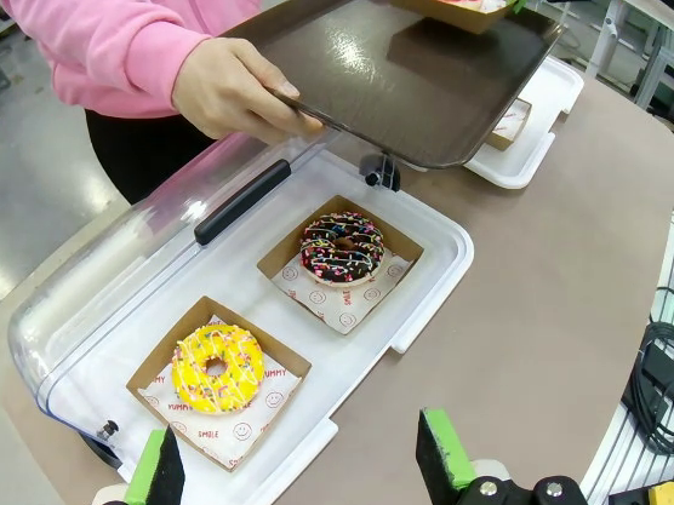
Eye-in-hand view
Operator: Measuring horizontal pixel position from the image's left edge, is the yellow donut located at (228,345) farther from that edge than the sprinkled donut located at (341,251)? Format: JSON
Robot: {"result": "no"}
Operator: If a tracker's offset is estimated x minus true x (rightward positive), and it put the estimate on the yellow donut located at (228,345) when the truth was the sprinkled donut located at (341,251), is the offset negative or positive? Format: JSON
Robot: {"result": "negative"}
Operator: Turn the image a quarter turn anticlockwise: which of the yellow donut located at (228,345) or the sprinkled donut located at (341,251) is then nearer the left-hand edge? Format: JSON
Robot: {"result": "the sprinkled donut"}
